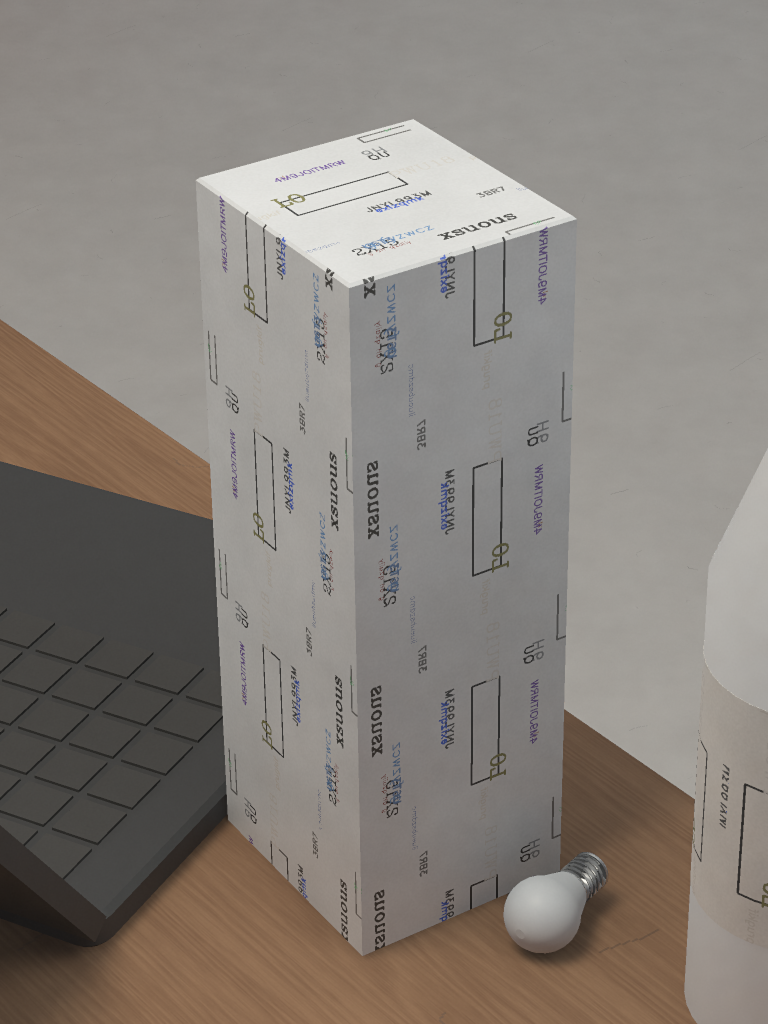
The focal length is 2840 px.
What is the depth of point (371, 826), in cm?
78.7
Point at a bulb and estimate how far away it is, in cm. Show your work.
Position in the image: (553, 904)
Edge pixels: (523, 880), (580, 914)
Span in pixels = √((580 - 523)² + (914 - 880)²) = 66 px
Real span ≈ 1.9 cm
Distance from the camera = focal length · real span / span in pixels = 2840 · 1.9 / 66 = 81.8 cm
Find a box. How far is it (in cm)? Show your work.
Position in the image: (390, 520)
Edge pixels: (382, 128), (422, 929)
Span in pixels = √((422 - 382)² + (929 - 128)²) = 802 px
Real span ≈ 22.9 cm
Distance from the camera = focal length · real span / span in pixels = 2840 · 22.9 / 802 = 81.1 cm
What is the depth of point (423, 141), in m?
0.769
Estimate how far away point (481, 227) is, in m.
0.724
